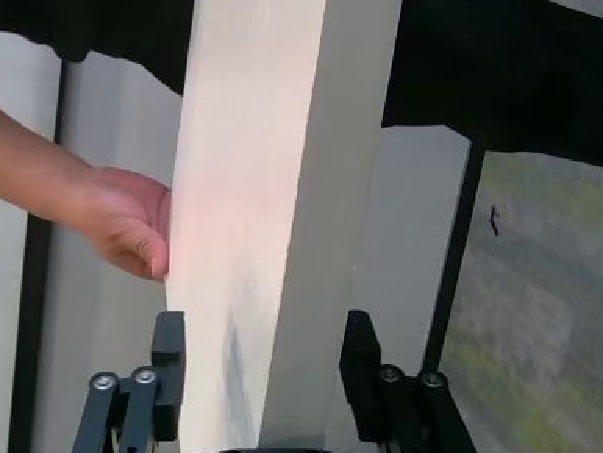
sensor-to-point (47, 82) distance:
121 centimetres.
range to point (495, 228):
147 centimetres.
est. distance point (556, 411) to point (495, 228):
41 centimetres.
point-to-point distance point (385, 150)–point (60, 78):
76 centimetres.
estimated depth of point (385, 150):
149 centimetres.
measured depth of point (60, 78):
122 centimetres.
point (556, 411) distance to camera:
124 centimetres.
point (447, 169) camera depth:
155 centimetres.
